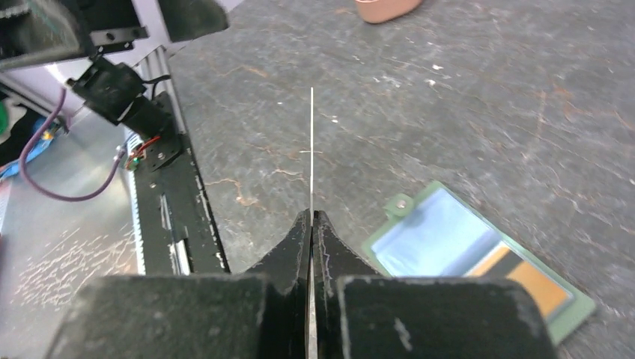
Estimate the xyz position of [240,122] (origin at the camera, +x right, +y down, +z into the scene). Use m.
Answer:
(-0.119, -0.093, 0.513)

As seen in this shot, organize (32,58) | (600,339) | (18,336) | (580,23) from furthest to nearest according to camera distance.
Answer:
(18,336), (580,23), (600,339), (32,58)

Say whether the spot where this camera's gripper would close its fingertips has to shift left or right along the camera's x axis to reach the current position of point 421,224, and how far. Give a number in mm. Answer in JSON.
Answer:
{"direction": "right", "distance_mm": 103}

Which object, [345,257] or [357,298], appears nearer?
[357,298]

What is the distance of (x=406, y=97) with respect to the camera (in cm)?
40.0

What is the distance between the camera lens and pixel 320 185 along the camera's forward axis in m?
0.391

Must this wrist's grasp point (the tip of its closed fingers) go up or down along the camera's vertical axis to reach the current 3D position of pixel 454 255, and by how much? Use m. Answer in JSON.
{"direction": "down", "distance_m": 0.049}

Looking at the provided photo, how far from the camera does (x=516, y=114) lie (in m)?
0.330

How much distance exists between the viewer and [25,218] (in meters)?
0.652

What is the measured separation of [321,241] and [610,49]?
39.5 centimetres

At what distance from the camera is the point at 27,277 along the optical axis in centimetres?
55.1

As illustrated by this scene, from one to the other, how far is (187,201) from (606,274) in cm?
47.2

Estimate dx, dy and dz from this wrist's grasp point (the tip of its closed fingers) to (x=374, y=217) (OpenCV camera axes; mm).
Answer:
(63, 22, 194)

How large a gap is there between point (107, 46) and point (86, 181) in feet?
1.619

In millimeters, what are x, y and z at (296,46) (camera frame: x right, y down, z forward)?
(-34, -228, 548)

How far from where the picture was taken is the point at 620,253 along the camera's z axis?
24.5 centimetres

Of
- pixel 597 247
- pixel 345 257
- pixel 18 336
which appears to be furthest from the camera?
pixel 18 336

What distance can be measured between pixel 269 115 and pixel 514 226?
351mm

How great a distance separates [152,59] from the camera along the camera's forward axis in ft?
2.492

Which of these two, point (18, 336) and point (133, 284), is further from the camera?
point (18, 336)

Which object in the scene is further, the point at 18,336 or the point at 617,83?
the point at 18,336

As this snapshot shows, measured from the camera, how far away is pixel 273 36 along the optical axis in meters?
0.592

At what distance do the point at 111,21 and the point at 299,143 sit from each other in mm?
246

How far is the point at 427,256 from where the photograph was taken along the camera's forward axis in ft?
0.961

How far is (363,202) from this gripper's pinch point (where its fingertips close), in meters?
0.214

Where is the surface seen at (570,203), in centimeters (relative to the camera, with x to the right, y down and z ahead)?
(21.8, 1.9, 27.4)

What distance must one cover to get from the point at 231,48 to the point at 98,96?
10.39 inches
